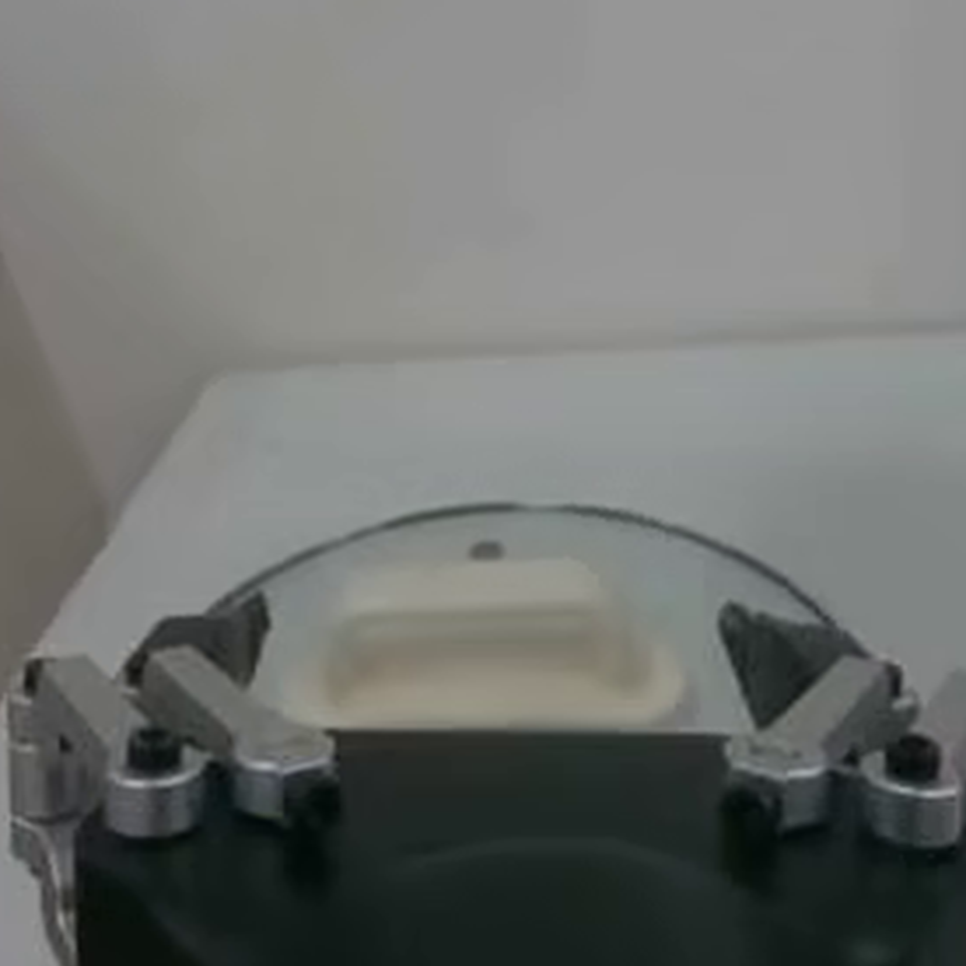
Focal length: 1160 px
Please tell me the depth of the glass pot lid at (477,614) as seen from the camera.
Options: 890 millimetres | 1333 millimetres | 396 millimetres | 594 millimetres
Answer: 396 millimetres
